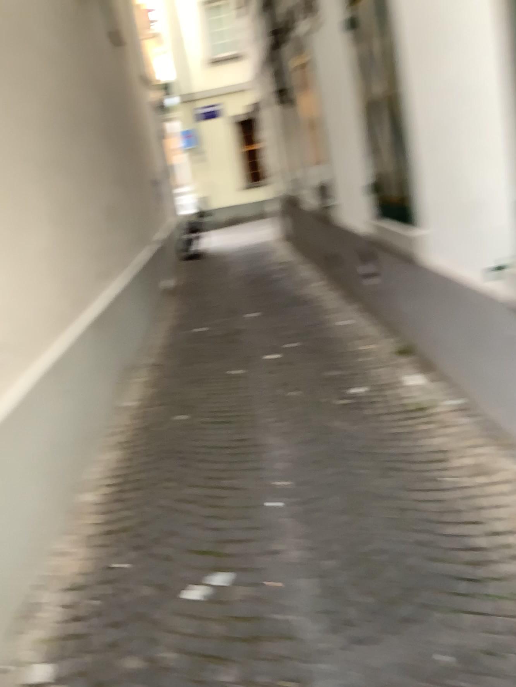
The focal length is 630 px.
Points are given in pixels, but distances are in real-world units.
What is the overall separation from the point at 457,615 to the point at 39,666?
1.34m

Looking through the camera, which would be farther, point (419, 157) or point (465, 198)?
point (419, 157)

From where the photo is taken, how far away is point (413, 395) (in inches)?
144

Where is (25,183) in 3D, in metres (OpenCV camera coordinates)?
(-1.22, -0.84, 3.26)

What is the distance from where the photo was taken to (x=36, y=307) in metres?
3.09

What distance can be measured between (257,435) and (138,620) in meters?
1.53

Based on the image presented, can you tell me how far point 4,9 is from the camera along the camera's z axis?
3180 mm

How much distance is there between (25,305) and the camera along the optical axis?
2.92 metres

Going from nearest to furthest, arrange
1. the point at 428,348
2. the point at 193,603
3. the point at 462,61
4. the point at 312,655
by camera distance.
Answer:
the point at 312,655
the point at 193,603
the point at 462,61
the point at 428,348

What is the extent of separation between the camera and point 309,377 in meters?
4.34

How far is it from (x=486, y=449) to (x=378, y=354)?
1692 mm

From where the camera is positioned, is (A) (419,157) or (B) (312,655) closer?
(B) (312,655)

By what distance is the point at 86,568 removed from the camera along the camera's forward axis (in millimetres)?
2505

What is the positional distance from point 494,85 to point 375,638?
2008 mm

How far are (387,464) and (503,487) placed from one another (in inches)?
22.1

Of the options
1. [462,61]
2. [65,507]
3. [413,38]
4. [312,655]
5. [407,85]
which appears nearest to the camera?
[312,655]

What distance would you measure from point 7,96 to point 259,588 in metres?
2.63

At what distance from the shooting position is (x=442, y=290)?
3.54m

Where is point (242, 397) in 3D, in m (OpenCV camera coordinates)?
(-0.10, 0.37, 4.21)

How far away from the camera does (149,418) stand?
13.4ft

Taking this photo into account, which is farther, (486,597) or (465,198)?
(465,198)

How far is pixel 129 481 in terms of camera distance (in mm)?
3222

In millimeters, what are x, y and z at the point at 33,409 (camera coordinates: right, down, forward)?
(-974, 287, 2719)
